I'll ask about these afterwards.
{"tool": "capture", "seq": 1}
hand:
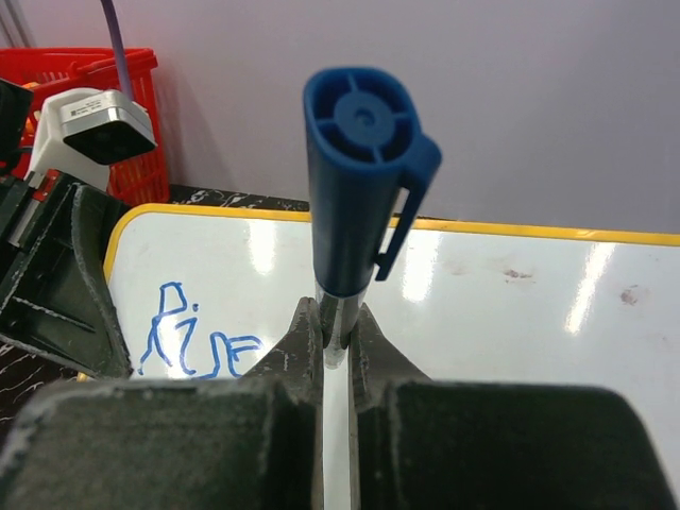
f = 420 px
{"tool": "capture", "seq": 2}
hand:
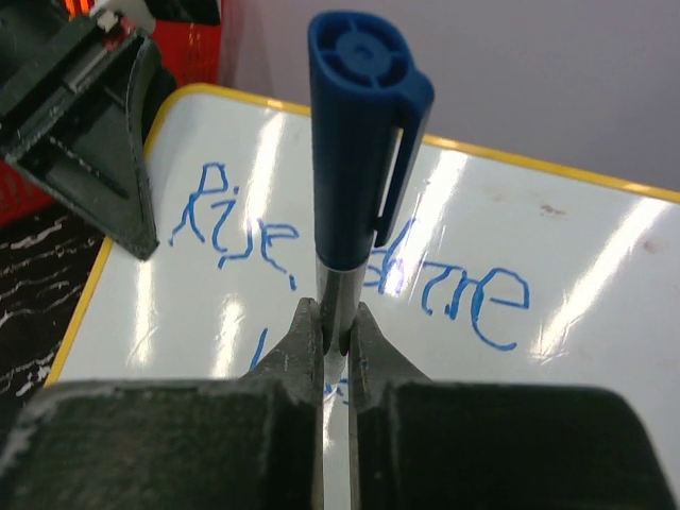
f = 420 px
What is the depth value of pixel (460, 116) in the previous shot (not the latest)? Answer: 0.545 meters.
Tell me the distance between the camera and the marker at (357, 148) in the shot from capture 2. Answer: 0.050 meters.
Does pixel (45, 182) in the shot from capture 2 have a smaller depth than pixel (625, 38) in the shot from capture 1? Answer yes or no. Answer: Yes.
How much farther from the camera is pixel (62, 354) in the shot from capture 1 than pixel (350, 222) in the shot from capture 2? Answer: 0.170 meters.
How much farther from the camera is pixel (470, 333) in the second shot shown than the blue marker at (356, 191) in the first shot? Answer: 0.153 meters.
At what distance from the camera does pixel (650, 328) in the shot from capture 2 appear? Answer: 0.197 meters.
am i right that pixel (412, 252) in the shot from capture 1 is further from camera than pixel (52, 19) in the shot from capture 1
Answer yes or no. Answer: No.
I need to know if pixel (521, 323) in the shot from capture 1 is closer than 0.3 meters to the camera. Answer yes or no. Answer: Yes.
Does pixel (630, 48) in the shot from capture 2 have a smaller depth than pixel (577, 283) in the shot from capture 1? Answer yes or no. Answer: No.
